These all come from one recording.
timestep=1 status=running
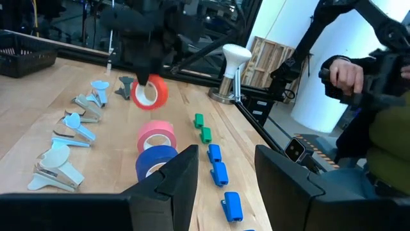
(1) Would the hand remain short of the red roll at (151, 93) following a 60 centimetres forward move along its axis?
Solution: No
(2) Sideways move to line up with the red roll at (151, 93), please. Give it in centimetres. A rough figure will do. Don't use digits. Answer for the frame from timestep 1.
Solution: Left twelve centimetres
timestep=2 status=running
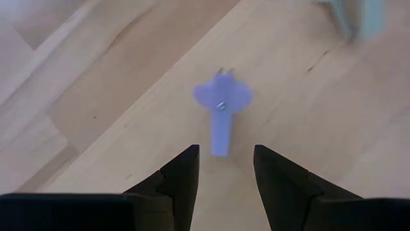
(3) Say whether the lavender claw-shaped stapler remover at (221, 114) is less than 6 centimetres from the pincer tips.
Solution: Yes
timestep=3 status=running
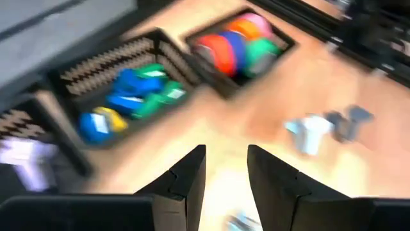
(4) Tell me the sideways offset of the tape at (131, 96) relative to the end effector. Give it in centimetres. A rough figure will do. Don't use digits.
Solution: Left eleven centimetres
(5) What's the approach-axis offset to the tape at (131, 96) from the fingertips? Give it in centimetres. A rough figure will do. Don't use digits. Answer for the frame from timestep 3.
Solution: Sixteen centimetres
